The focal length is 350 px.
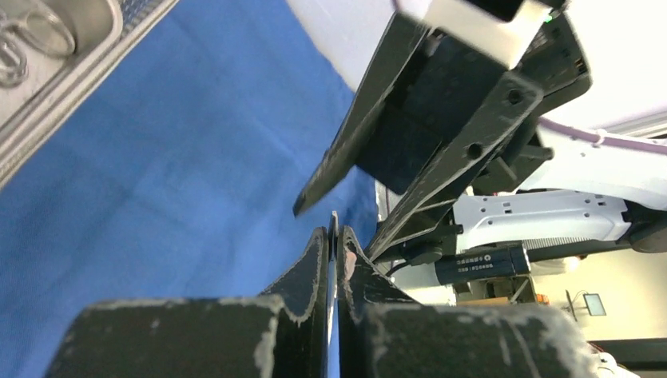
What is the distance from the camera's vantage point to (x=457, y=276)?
0.826 m

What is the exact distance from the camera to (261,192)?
0.361 m

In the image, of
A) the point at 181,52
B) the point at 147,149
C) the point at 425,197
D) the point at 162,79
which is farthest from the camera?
the point at 181,52

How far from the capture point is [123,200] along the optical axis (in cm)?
23.6

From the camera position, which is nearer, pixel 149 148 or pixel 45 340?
pixel 45 340

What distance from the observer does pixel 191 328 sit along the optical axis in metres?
0.032

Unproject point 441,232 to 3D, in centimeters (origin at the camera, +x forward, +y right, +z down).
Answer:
(43.9, 13.8, 5.6)

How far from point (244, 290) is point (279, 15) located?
0.392 m

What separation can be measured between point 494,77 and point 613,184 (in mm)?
255

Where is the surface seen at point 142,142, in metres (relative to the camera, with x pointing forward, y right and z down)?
(0.260, -0.144, -0.035)

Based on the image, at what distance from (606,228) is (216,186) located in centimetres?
43.8

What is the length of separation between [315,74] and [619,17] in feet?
1.574

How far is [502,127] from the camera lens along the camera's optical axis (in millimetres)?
175

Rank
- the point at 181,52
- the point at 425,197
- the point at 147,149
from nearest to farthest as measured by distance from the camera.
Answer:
the point at 425,197 < the point at 147,149 < the point at 181,52

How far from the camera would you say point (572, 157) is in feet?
1.022

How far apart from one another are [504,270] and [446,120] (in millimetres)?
697

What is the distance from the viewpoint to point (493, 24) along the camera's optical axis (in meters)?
0.183

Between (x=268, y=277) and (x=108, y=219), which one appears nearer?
(x=108, y=219)

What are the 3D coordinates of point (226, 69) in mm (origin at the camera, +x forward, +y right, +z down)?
(364, -113, -125)

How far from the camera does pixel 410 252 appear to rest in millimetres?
466

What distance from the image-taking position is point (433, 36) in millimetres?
190

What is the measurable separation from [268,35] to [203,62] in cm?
15.1

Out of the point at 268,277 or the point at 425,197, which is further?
the point at 268,277
